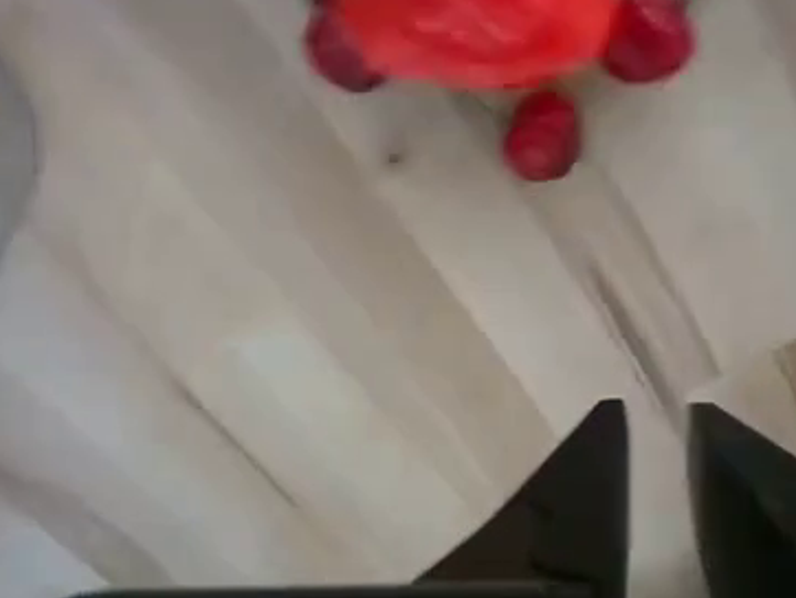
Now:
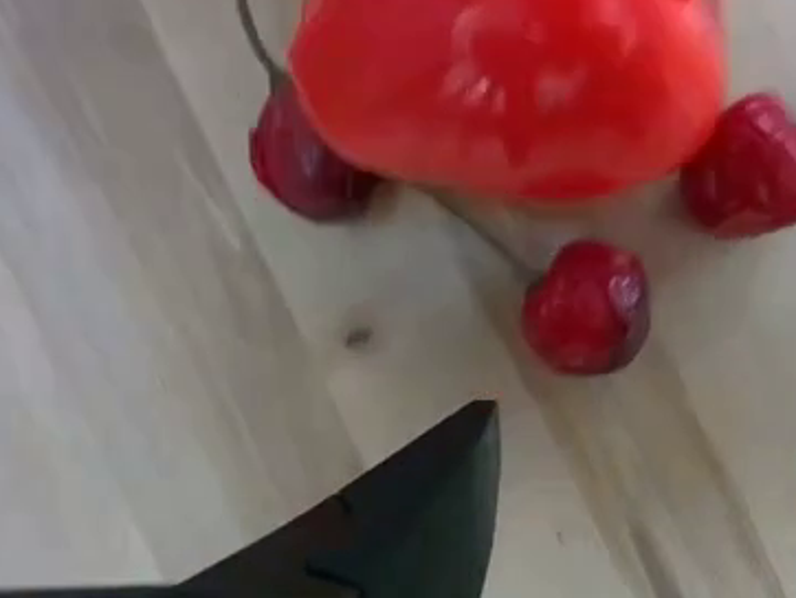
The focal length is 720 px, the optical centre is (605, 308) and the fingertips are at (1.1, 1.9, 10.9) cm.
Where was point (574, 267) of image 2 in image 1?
[533, 119]
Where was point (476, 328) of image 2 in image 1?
[473, 153]
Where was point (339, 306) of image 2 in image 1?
[378, 141]
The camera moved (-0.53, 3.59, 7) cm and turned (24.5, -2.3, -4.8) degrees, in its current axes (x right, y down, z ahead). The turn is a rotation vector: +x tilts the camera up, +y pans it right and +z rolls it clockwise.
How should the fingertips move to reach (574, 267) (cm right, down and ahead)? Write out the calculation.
Match in image 1: (533, 119)
Lens distortion: small
With the camera's turn undone = (533, 119) rotated by (-24.5, 2.3, 4.8) degrees = (566, 428)
Shift in y = 428 − 267 = 161 px
Pixels from centre = 428 − 308 = 120 px
Depth = (focal length × move down − pixels from centre × move ahead) ÷ shift = (720 × 3.59 − 120 × 7) ÷ 161 = (2584.8 − 840) ÷ 161 = 1744.8 ÷ 161 = 10.8 cm
Right of the camera = (x − centre x) × depth ÷ focal length = (574 − 605) × 10.8 ÷ 720 = -0.5 cm
Down from the camera = (y − centre y) × depth ÷ focal length = (267 − 308) × 10.8 ÷ 720 = -0.6 cm
Offset = (right, down, depth) − fingertips = (-0.5, -0.6, 10.8) − (1.1, 1.9, 10.9) = (-1.6, -2.5, -0.1) cm
Would the fingertips close on that exact spot? no
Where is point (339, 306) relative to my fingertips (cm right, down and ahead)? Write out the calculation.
Match in image 1: (378, 141)
Lens distortion: small
With the camera's turn undone = (378, 141) rotated by (-24.5, 2.3, 4.8) degrees = (414, 437)
Shift in y = 437 − 306 = 131 px
Pixels from centre = 437 − 308 = 129 px
Depth = (focal length × move down − pixels from centre × move ahead) ÷ shift = (720 × 3.59 − 129 × 7) ÷ 131 = (2584.8 − 903) ÷ 131 = 1681.8 ÷ 131 = 12.8 cm
Right of the camera = (x − centre x) × depth ÷ focal length = (339 − 605) × 12.8 ÷ 720 = -4.7 cm
Down from the camera = (y − centre y) × depth ÷ focal length = (306 − 308) × 12.8 ÷ 720 = 0.0 cm
Offset = (right, down, depth) − fingertips = (-4.7, 0.0, 12.8) − (1.1, 1.9, 10.9) = (-5.8, -1.9, 1.9) cm
Would the fingertips close on that exact spot? no
